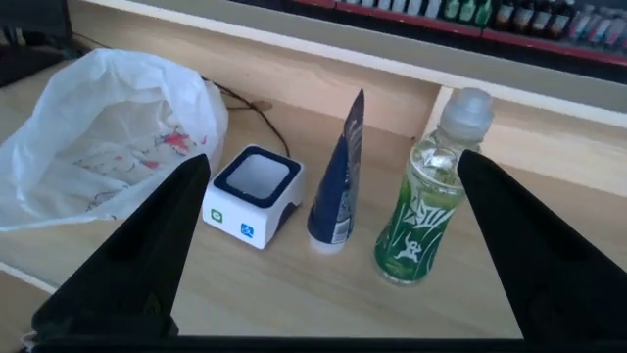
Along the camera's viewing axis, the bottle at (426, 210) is 30 centimeters out.
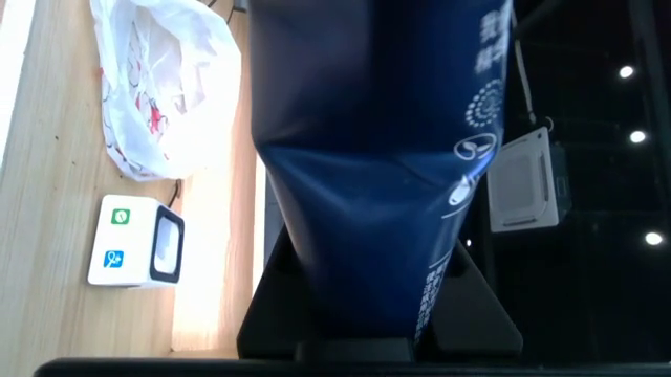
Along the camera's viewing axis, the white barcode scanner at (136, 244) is 34 centimeters out.
